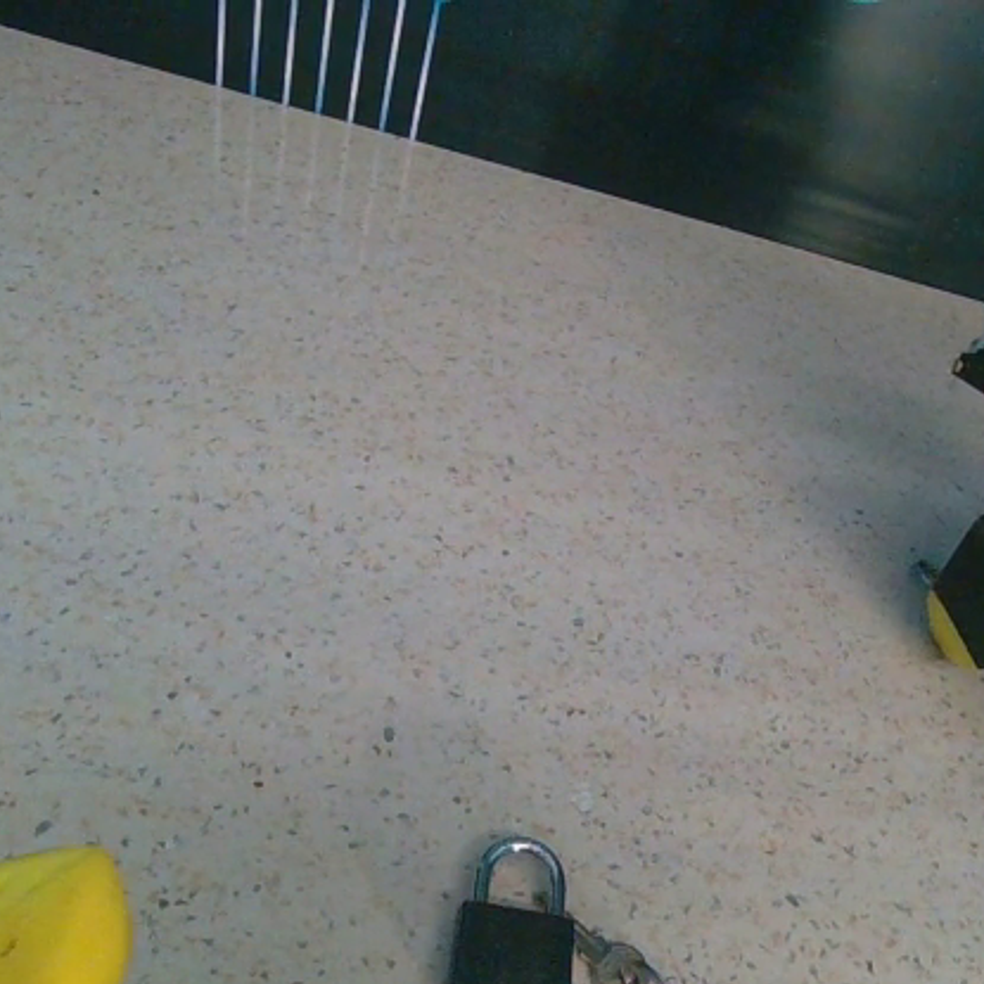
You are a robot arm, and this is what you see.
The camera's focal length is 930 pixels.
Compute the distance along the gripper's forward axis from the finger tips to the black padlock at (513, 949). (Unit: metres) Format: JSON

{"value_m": 0.101}

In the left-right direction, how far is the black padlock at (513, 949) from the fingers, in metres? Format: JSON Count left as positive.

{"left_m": 0.018}

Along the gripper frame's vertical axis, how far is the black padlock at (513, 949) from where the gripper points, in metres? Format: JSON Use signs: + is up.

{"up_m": -0.126}

